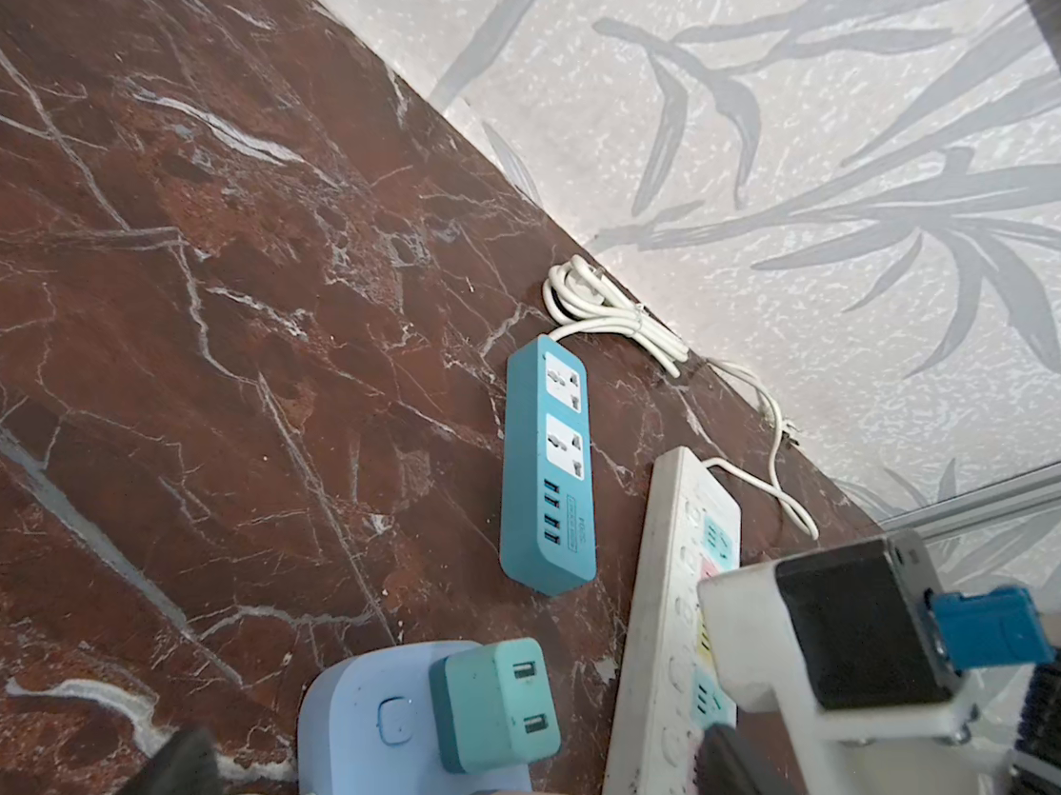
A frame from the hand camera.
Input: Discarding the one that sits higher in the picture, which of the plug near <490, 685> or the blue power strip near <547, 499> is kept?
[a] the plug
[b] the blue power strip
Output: a
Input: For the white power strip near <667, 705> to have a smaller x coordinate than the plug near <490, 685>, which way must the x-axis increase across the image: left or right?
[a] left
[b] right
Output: a
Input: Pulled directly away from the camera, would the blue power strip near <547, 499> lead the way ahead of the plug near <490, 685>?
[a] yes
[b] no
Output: a
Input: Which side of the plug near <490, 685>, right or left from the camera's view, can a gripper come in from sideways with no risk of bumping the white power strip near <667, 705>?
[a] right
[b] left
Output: b
